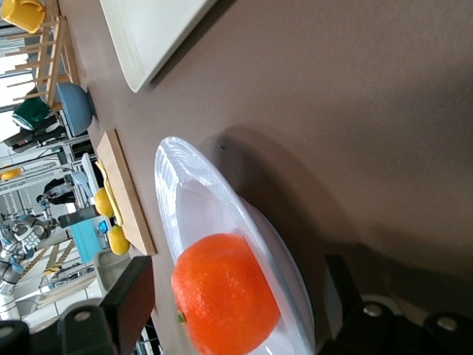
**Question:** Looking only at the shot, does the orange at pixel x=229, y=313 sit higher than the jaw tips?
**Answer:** No.

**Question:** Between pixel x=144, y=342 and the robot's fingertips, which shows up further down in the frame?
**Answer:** Pixel x=144, y=342 is further down in the frame.

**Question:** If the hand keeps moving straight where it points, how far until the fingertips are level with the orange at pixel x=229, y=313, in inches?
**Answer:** Looks like 1.2 in.

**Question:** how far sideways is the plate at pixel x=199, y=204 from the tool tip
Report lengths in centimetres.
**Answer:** It's 3.6 cm to the left.

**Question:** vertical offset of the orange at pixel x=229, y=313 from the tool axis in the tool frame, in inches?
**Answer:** Move 1.6 in down.

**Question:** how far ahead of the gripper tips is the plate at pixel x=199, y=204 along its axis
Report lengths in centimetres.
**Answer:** About 11.7 cm, forward only.

